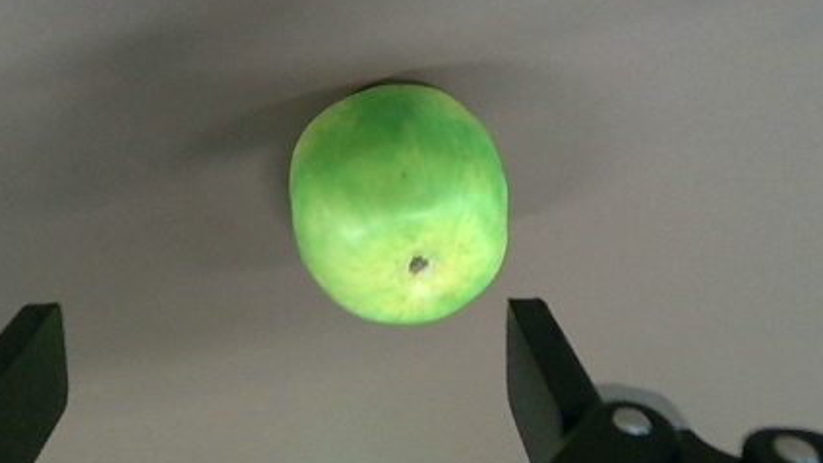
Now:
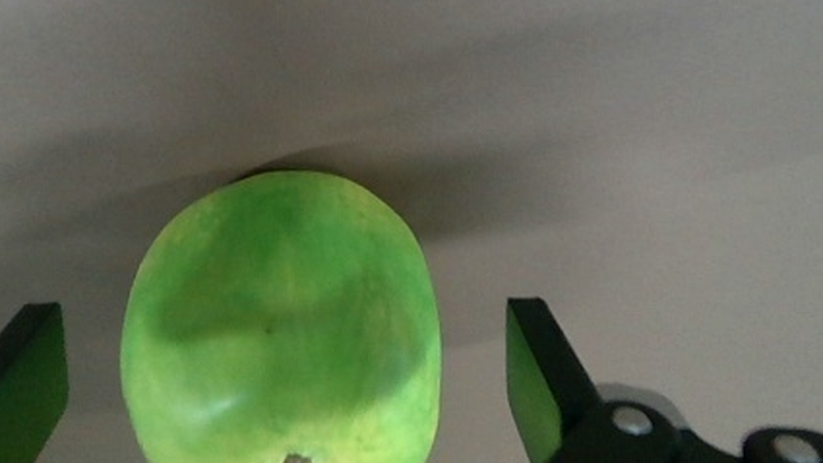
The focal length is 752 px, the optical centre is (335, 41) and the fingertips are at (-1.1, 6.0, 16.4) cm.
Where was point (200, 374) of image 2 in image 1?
[359, 203]
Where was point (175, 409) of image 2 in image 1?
[342, 227]
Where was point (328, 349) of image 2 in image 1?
[442, 186]
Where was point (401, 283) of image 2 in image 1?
[483, 153]
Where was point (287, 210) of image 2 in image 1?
[404, 105]
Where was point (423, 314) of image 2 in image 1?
[497, 173]
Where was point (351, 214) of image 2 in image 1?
[445, 109]
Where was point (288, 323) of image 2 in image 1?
[417, 170]
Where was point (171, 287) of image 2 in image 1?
[330, 154]
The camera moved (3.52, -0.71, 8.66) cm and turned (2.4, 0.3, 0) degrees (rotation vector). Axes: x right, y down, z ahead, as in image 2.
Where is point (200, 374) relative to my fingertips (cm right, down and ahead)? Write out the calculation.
In image 1: (359, 203)
Lens distortion: small
With the camera's turn undone = (359, 203) rotated by (-2.4, -0.3, 0) degrees = (355, 236)
Disparity in x = 355 - 200 = 155 px
Pixels from centre = 355 - 335 = 20 px
Depth = (focal length × move right - pixels from centre × move ahead) / disparity = (752 × 3.52 - 20 × 8.66) / 155 = (2647.04 - 173.2) / 155 = 2473.84 / 155 = 16.0 cm
Right of the camera = (x - centre x) × depth / focal length = (200 - 335) × 16.0 / 752 = -2.9 cm
Down from the camera = (y - centre y) × depth / focal length = (374 - 41) × 16.0 / 752 = 7.1 cm
From the fingertips = (right, down, depth) - fingertips = (-2.9, 7.1, 16.0) - (-1.1, 6.0, 16.4) = (-1.8, 1.1, -0.4) cm
Is that point where the fingertips would close? maybe
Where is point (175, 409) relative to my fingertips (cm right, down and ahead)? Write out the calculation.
In image 1: (342, 227)
Lens distortion: small
With the camera's turn undone = (342, 227) rotated by (-2.4, -0.3, 0) degrees = (338, 261)
Disparity in x = 338 - 175 = 163 px
Pixels from centre = 338 - 335 = 3 px
Depth = (focal length × move right - pixels from centre × move ahead) / disparity = (752 × 3.52 - 3 × 8.66) / 163 = (2647.04 - 25.98) / 163 = 2621.06 / 163 = 16.1 cm
Right of the camera = (x - centre x) × depth / focal length = (175 - 335) × 16.1 / 752 = -3.4 cm
Down from the camera = (y - centre y) × depth / focal length = (409 - 41) × 16.1 / 752 = 7.9 cm
From the fingertips = (right, down, depth) - fingertips = (-3.4, 7.9, 16.1) - (-1.1, 6.0, 16.4) = (-2.3, 1.9, -0.3) cm
Is that point where the fingertips would close? no
